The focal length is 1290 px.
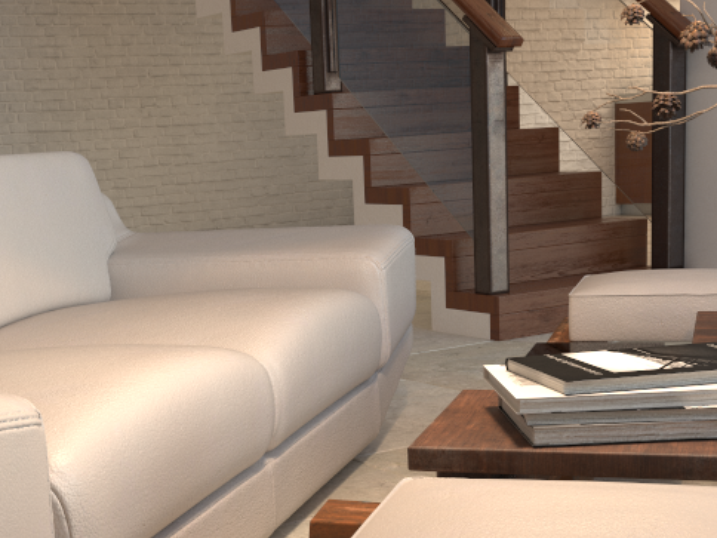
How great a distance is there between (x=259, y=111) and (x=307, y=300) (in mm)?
7897

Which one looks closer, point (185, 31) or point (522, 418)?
point (522, 418)

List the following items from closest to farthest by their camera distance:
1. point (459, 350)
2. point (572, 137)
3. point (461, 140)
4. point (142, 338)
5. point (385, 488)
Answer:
point (142, 338)
point (385, 488)
point (459, 350)
point (461, 140)
point (572, 137)

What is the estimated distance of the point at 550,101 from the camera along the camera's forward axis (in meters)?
5.72

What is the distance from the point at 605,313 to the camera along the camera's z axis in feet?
8.93

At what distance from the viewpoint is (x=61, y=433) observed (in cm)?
160

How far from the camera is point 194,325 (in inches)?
95.1

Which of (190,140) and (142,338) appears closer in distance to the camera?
(142,338)

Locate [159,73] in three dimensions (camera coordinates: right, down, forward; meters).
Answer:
(-1.51, -1.46, 9.86)

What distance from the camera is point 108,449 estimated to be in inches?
64.3

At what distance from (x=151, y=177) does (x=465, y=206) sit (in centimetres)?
543

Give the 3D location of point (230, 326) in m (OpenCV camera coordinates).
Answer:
(-0.24, 0.11, 2.39)

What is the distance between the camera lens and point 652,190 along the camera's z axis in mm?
5236

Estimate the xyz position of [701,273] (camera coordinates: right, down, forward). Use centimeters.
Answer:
(72, 2, 283)

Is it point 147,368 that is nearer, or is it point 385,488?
point 147,368

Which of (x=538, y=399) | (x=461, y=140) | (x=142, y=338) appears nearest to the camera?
(x=538, y=399)

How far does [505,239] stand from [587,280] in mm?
1786

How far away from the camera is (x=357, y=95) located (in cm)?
532

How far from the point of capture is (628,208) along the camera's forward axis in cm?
1044

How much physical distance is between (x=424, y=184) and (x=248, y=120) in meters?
5.28

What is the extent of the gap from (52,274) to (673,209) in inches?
118

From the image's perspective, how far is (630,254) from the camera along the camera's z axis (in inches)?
211

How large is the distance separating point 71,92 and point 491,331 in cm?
562
